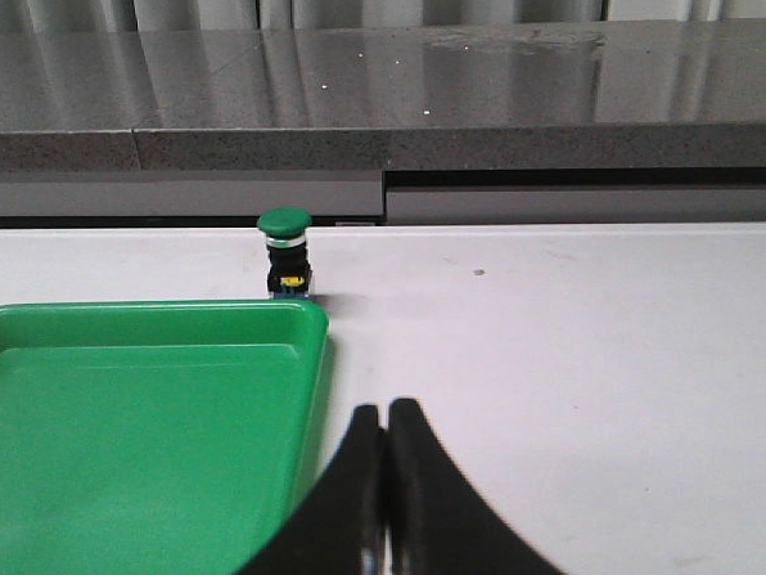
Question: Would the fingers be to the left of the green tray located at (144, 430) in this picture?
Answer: No

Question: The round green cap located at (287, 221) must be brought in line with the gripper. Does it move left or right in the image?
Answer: right

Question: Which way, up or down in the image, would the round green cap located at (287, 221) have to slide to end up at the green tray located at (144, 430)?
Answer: down

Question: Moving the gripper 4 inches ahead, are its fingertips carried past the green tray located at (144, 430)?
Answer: No

